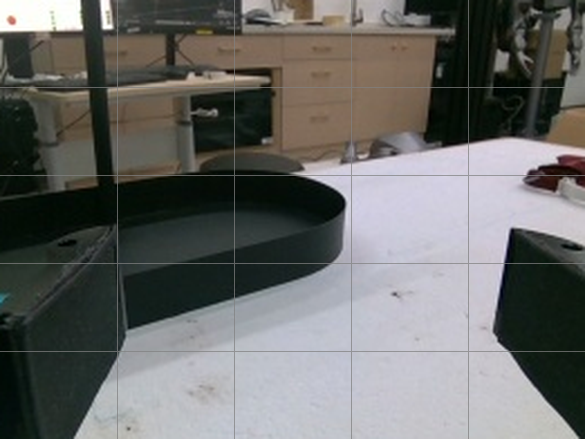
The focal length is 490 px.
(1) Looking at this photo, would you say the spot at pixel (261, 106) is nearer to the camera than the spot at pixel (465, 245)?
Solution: no
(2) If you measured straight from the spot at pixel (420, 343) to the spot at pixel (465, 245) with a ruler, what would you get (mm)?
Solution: 169 millimetres
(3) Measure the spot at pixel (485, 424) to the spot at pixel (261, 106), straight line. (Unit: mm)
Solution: 2228 millimetres
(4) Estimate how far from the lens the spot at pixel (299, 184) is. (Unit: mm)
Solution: 436 millimetres
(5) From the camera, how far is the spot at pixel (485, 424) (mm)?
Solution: 197 millimetres
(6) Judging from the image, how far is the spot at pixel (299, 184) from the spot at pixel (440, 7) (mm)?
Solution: 2995 millimetres
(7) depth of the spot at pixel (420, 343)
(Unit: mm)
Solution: 253 millimetres
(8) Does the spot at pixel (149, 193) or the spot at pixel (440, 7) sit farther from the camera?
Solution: the spot at pixel (440, 7)
